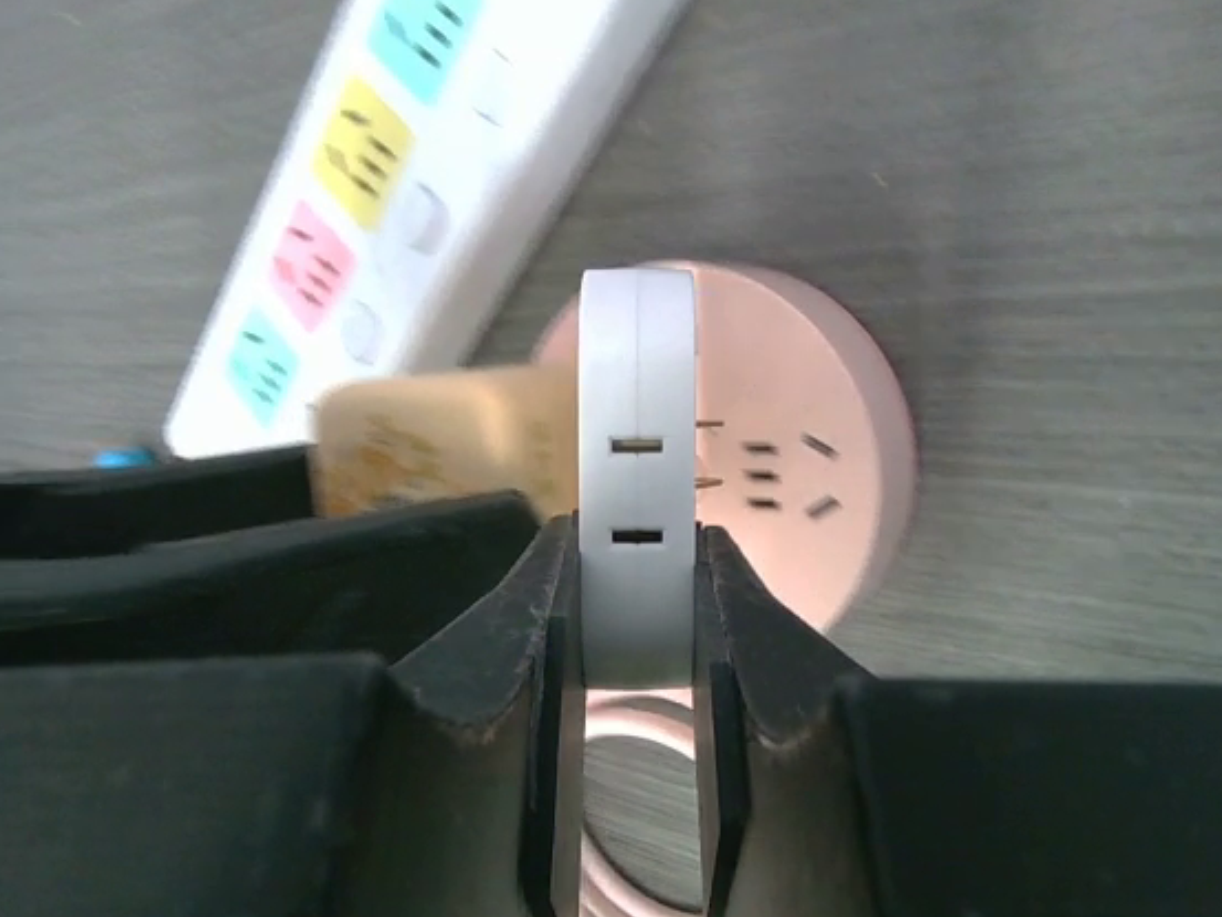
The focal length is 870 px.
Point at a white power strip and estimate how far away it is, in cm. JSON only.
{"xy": [493, 34], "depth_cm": 21.6}
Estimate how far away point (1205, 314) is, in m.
0.172
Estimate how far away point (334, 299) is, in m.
0.260
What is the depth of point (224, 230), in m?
0.332
